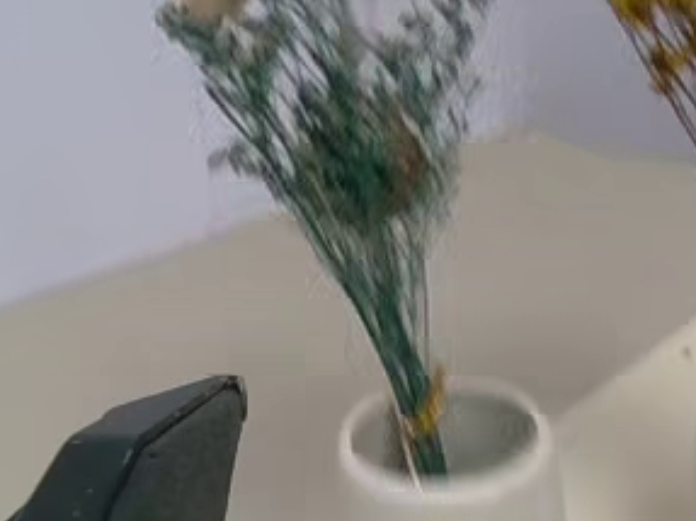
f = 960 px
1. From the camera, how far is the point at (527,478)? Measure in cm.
roughly 21.9 centimetres
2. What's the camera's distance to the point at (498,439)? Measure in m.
roughly 0.247 metres
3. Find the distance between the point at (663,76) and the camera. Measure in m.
roughly 0.285 metres
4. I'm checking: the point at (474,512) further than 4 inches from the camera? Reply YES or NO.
YES
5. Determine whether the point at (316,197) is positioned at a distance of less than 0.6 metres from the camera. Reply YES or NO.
YES
